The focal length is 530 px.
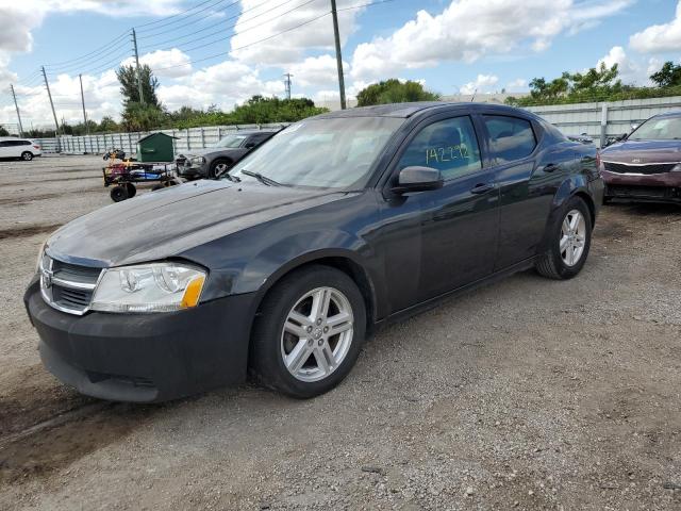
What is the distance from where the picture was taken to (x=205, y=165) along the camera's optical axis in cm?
1362

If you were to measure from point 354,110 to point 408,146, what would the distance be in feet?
2.94

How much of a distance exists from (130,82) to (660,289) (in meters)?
73.6

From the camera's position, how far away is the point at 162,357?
2.40 metres

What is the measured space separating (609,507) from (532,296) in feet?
8.51

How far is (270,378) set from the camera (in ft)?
8.90

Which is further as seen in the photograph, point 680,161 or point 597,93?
point 597,93

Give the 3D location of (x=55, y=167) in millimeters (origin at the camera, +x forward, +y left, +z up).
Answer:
(28609, 15499, 4780)

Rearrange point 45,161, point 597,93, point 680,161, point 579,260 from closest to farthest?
point 579,260
point 680,161
point 597,93
point 45,161

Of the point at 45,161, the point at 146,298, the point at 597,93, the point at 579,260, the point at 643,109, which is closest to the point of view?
the point at 146,298

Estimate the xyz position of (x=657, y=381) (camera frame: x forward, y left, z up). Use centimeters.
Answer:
(304, -183, -73)

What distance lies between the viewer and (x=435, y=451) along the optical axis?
2.47m

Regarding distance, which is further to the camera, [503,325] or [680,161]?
[680,161]

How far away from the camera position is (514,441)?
2.53 metres

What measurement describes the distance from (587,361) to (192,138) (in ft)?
103

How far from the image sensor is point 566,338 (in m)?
3.68

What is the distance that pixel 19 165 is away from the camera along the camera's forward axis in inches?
1289

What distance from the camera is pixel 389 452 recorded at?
2471mm

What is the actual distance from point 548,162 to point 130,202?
3.34 m

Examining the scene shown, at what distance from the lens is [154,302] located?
7.90 feet

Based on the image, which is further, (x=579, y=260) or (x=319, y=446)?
(x=579, y=260)

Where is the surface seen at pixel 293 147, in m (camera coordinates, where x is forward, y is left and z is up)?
(3.94, 0.36, 0.81)

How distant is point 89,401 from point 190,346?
1045 millimetres
